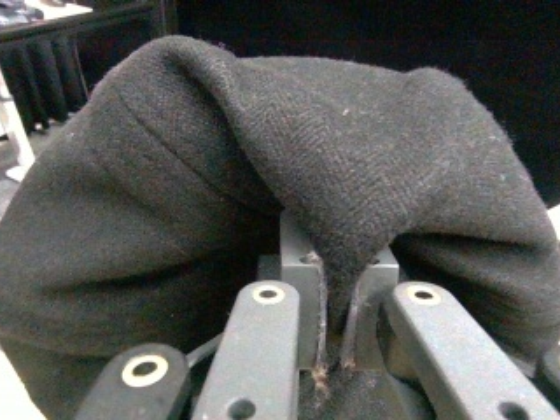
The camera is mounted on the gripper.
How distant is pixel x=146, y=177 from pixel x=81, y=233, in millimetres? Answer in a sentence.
Pixel x=81, y=233 and pixel x=146, y=177 are 25 millimetres apart.
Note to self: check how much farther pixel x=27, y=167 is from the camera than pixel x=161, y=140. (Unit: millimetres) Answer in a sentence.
In this image, pixel x=27, y=167 is behind pixel x=161, y=140 by roughly 1524 millimetres.
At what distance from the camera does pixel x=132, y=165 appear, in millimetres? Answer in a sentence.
From the viewpoint of this photo, pixel x=132, y=165 is 91 millimetres away.
